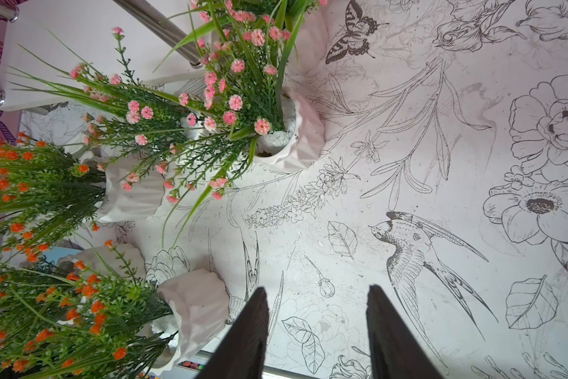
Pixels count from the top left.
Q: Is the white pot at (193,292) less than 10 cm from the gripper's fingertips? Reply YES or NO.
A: NO
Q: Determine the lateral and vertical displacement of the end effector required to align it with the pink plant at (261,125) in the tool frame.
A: Left by 4.1 cm and up by 3.1 cm
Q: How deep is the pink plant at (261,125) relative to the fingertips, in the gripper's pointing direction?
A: 10.7 cm
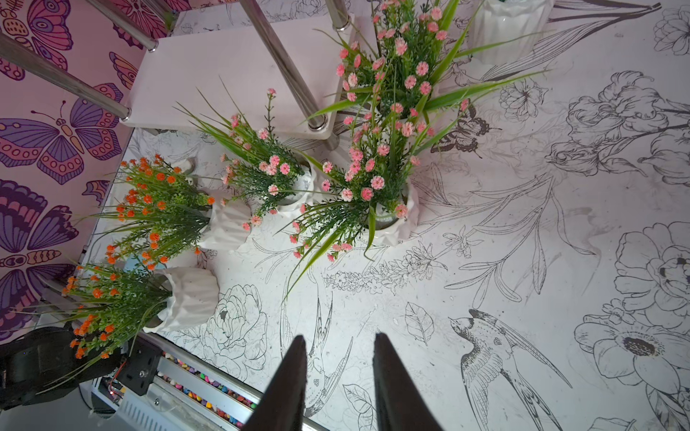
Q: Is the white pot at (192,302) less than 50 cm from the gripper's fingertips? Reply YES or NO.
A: YES
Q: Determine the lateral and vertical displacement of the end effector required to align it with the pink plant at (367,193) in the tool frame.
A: Right by 2.3 cm and up by 0.7 cm
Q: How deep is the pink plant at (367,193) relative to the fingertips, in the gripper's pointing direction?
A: 13.2 cm
